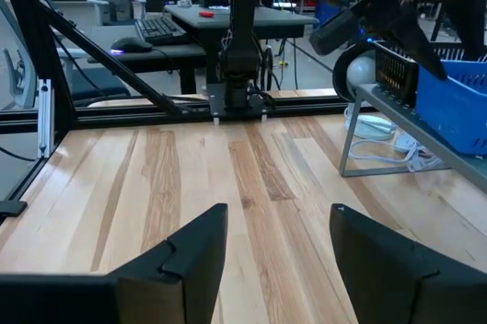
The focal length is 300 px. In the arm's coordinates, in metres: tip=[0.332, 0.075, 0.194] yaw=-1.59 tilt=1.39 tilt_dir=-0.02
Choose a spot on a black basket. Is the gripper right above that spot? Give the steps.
Black basket: at (396, 66)
Spot straight below the gripper: below the image
Offset right in the image ≈ 0.161 m
Offset up in the image ≈ 0.276 m
Image right, in the arm's axes = (cos(yaw), sin(yaw)) = (cos(-1.59), sin(-1.59)) = (-0.019, -1.000)
Image up, in the arm's axes = (-sin(yaw), cos(yaw)) = (1.000, -0.019)
Move = offset right * image right + offset up * image up = 0.161 * (-0.019, -1.000) + 0.276 * (1.000, -0.019) = (0.273, -0.166) m
Goal = tip + move = (0.332, 0.075) + (0.273, -0.166) = (0.605, -0.091) m
Length of the move = sqrt(0.273^2 + (-0.166)^2) = 0.320 m
Lined up (within 0.02 m)? 0.320 >= 0.02, so no
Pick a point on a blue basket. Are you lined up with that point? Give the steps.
Blue basket: at (482, 108)
Spot straight below the gripper: below the image
Offset right in the image ≈ 0.170 m
Offset up in the image ≈ 0.136 m
Image right, in the arm's axes = (cos(yaw), sin(yaw)) = (cos(-1.59), sin(-1.59)) = (-0.019, -1.000)
Image up, in the arm's axes = (-sin(yaw), cos(yaw)) = (1.000, -0.019)
Move = offset right * image right + offset up * image up = 0.170 * (-0.019, -1.000) + 0.136 * (1.000, -0.019) = (0.133, -0.173) m
Goal = tip + move = (0.332, 0.075) + (0.133, -0.173) = (0.465, -0.098) m
Length of the move = sqrt(0.133^2 + (-0.173)^2) = 0.218 m
Lined up (within 0.02 m)? 0.218 >= 0.02, so no
